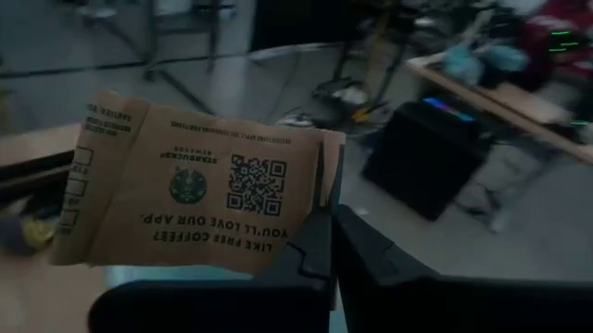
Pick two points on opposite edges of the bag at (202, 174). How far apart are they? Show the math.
Real size ≈ 6.1 cm
Edges: (186, 265), (213, 116)
Apparent size = √((213 − 186)² + (265 − 116)²) = 151 px
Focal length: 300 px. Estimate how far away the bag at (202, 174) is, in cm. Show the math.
Depth = focal length × real size ÷ apparent size = 300 × 6.1 ÷ 151 = 12.1 cm
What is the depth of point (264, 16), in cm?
299.7
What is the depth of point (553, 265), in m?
2.00
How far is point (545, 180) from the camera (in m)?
2.90
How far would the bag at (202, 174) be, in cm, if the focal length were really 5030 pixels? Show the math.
Depth = focal length × real size ÷ apparent size = 5030 × 6.1 ÷ 151 = 203.2 cm
